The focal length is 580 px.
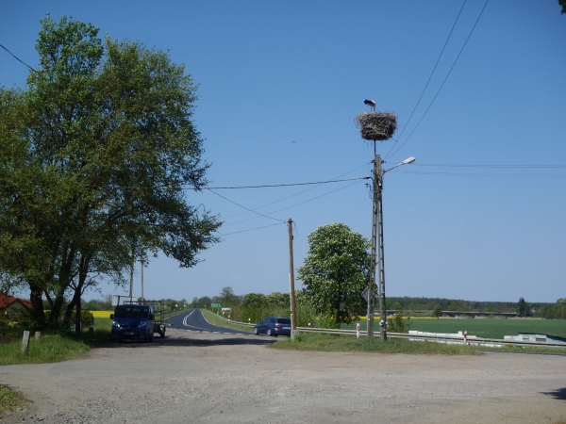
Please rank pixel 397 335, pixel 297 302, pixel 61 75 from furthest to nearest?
pixel 297 302, pixel 397 335, pixel 61 75

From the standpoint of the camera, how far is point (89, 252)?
27453mm

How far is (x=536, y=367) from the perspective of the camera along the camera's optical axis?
19250 millimetres

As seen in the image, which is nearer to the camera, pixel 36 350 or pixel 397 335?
pixel 36 350

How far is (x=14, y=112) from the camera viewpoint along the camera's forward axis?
1029 inches

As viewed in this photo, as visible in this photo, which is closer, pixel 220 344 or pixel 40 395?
pixel 40 395

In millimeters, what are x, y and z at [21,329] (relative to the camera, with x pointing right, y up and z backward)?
(-12584, -5646, -28062)

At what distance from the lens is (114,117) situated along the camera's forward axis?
2808 centimetres

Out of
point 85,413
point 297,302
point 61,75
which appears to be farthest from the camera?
point 297,302

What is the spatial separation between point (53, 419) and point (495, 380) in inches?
443

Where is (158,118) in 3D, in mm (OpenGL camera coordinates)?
(-6403, 4809, -29906)

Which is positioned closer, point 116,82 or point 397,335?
point 116,82

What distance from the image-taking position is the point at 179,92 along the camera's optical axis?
30.3 m

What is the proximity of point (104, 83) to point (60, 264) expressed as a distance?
8.88m

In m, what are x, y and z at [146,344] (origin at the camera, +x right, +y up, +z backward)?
(-7.13, -6.93, -30.52)

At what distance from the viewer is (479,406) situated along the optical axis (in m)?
11.2

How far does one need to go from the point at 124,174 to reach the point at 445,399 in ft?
65.5

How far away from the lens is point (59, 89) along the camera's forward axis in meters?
27.6

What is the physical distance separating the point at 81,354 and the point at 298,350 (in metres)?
9.57

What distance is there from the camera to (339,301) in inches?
1742

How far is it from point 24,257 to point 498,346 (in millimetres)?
23367

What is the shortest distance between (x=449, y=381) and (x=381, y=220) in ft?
39.7

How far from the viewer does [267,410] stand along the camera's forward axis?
425 inches
